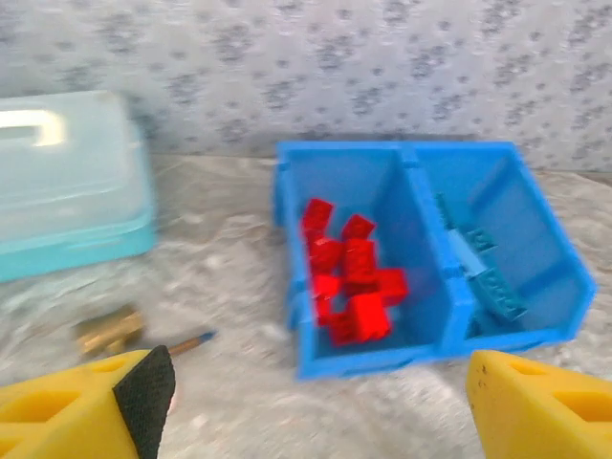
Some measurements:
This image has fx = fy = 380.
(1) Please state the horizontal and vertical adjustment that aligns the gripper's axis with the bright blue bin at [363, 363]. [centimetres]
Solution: 4.7 centimetres to the right, then 19.5 centimetres down
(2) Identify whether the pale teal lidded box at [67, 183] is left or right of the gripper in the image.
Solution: Left
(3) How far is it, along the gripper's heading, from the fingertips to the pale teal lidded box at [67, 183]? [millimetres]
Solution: Around 243 millimetres
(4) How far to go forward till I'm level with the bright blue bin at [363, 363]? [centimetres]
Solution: Around 19.7 centimetres
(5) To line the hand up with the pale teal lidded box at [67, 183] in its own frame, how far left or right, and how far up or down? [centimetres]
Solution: 21.9 centimetres to the left, then 3.2 centimetres down
